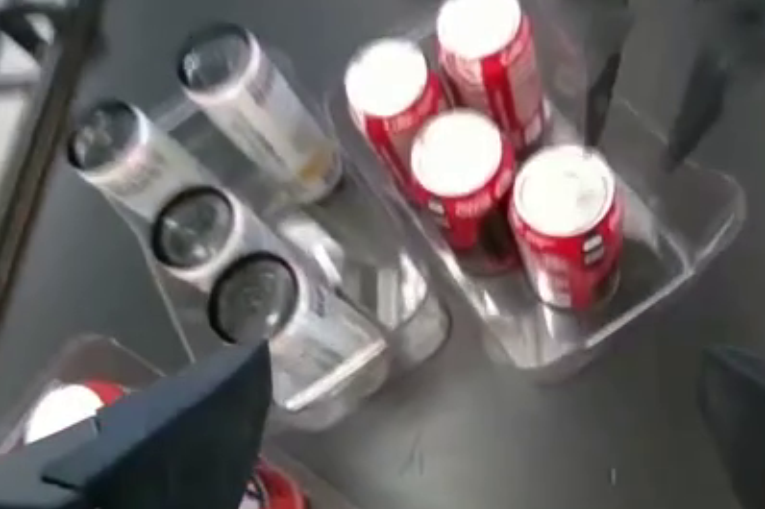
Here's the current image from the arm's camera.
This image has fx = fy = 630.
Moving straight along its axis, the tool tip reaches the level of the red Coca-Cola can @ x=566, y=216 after 23 cm.
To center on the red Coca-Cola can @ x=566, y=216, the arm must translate right.
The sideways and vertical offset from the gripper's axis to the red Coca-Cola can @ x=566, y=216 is 6 cm right and 3 cm down.
